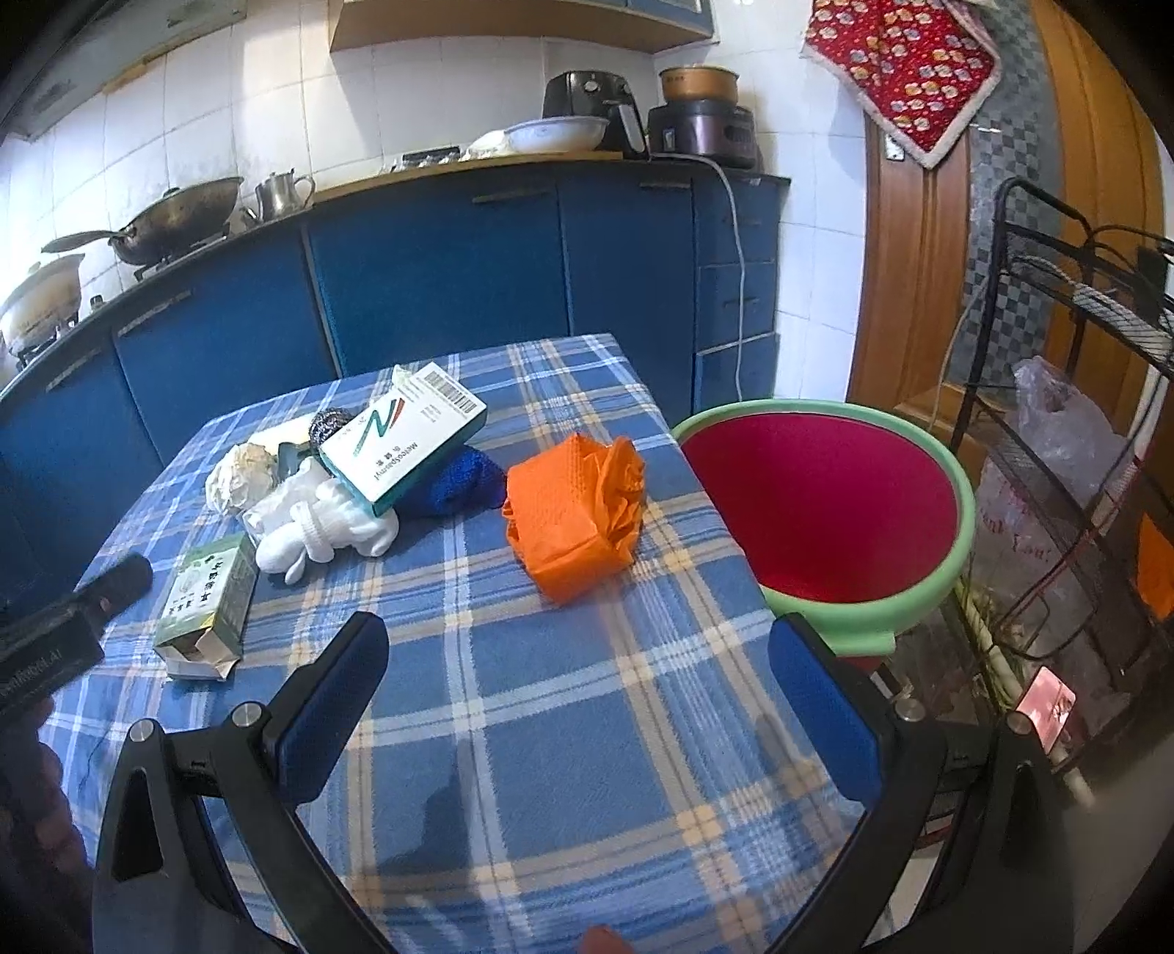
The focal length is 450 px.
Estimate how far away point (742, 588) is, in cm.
19.0
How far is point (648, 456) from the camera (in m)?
0.28
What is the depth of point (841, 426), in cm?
36.2
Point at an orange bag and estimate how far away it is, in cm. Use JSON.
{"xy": [572, 511], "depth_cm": 18.5}
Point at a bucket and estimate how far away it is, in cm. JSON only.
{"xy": [850, 511], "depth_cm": 38.5}
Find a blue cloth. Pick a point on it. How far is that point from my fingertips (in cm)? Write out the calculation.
Where the fingertips would meet: at (585, 610), depth ≈ 12.9 cm
Blue cloth: at (467, 485), depth ≈ 24.1 cm
Forward = object depth - fingertip depth = 24.1 - 12.9 = 11.2 cm
Right of the fingertips ≈ -6.4 cm
Down from the fingertips ≈ -3.7 cm
Total distance = sqrt(forward^2 + right^2 + down^2) = sqrt(11.2^2 + (-6.4)^2 + (-3.7)^2) = 13.4 cm
